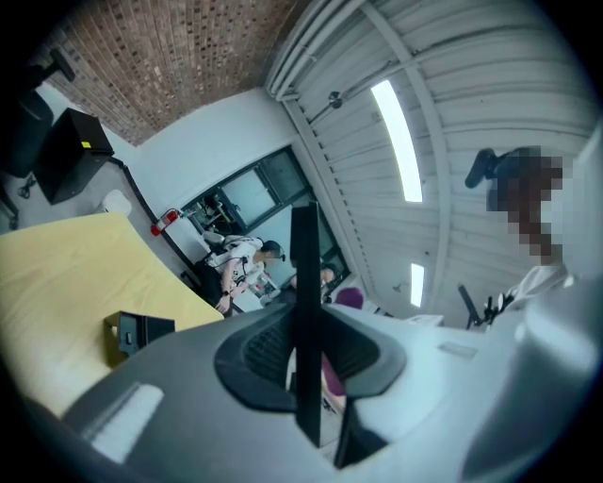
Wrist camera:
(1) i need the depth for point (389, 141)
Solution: approximately 1.32 metres
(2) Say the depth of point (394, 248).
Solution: approximately 2.31 metres
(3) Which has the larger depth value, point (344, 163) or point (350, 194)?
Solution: point (350, 194)
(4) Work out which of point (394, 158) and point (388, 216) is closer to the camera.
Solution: point (394, 158)
